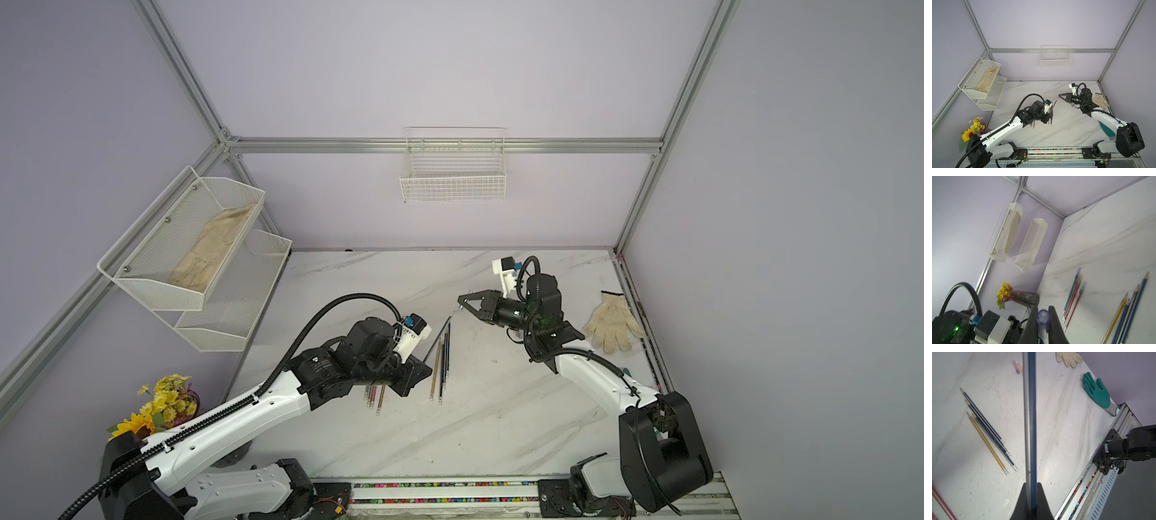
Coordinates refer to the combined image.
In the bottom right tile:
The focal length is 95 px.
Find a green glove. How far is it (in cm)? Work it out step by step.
Position in the image: (1096, 391)
Edge pixels: (1085, 373), (1111, 414)
Size in pixels = √((1111 − 1085)² + (414 − 373)²) = 49 px
Real size ≈ 22.1 cm
Depth = focal length × real size ÷ size in pixels = 95 × 22.1 ÷ 49 = 42.8 cm
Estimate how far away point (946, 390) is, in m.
0.243
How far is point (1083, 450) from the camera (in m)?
0.350
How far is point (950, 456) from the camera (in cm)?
21.6
